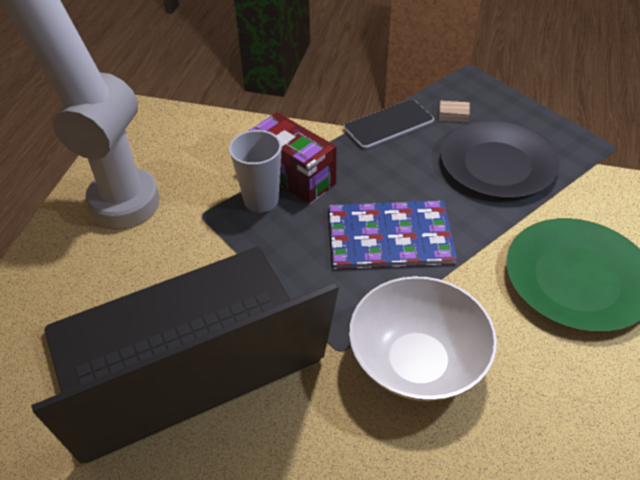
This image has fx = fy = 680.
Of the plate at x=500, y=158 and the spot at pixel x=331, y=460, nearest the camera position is the spot at pixel x=331, y=460.
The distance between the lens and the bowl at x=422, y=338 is 0.895 m.
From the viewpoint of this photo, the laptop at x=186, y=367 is 0.694 m away.
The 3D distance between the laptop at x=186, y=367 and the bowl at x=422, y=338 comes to 0.337 m.
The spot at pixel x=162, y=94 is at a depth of 2.701 m.
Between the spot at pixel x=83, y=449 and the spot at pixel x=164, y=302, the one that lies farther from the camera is the spot at pixel x=164, y=302.
